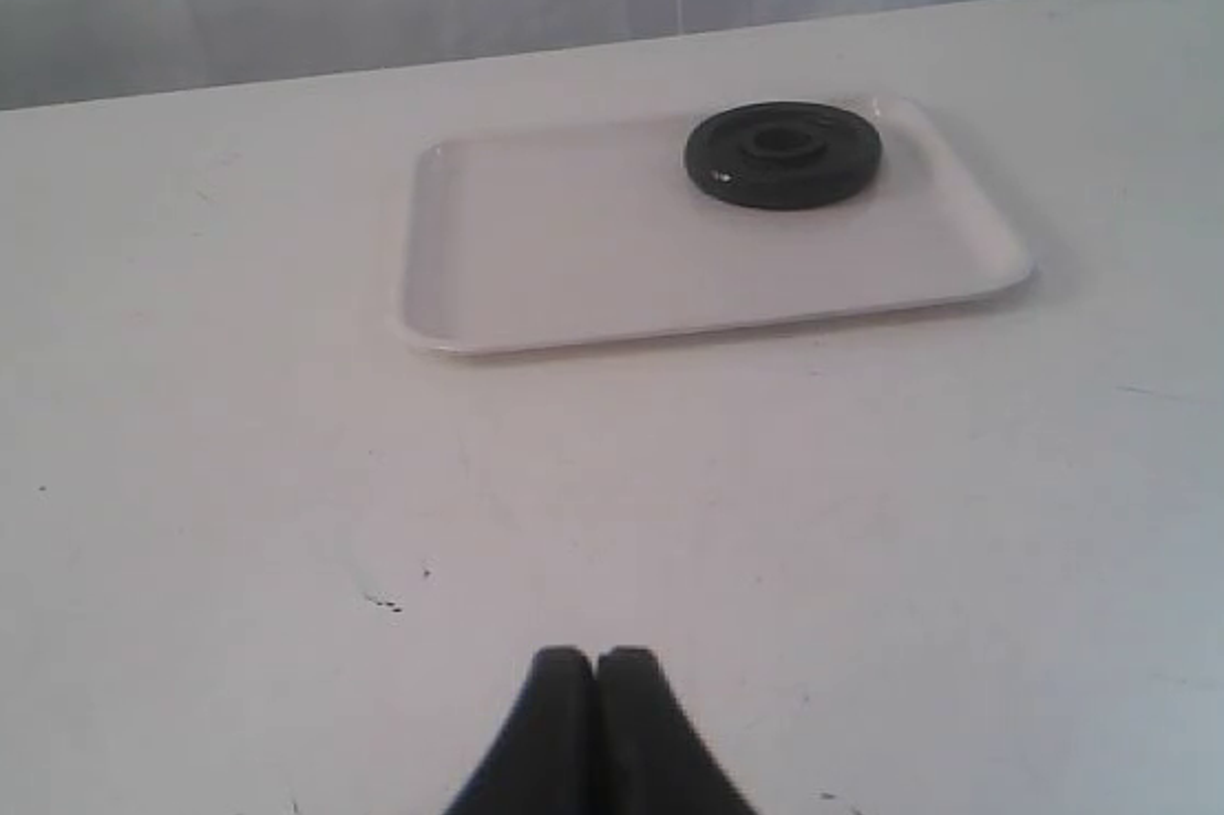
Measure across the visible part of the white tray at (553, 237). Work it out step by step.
True size ≈ 25.5 cm
Edge pixels: (409, 252), (983, 194)
Apparent size = sqrt((983 - 409)^2 + (252 - 194)^2) = 577 px
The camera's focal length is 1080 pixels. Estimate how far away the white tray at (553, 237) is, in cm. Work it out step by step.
Depth = focal length * true size / apparent size = 1080 * 25.5 / 577 = 47.7 cm
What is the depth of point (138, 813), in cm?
28.7
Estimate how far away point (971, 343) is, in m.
0.411
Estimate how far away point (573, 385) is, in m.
0.411
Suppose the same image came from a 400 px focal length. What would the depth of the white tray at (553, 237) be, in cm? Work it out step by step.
Depth = focal length * true size / apparent size = 400 * 25.5 / 577 = 17.7 cm
